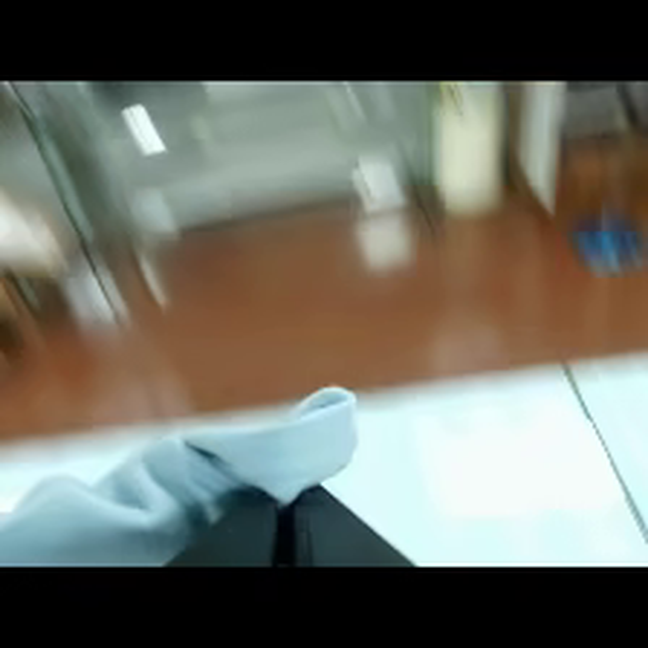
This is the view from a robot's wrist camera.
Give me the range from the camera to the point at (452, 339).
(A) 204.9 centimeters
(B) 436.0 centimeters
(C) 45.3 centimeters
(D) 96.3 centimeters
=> (D)
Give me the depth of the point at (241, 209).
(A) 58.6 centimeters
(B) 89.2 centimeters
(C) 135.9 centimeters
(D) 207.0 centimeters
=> (C)
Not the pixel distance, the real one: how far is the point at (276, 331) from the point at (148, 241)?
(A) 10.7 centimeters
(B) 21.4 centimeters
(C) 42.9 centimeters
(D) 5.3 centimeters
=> (C)
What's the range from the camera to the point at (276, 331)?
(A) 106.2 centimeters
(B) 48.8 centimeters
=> (A)
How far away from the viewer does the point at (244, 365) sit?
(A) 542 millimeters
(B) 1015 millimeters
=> (B)
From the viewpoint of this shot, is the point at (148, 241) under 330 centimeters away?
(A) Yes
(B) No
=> (A)
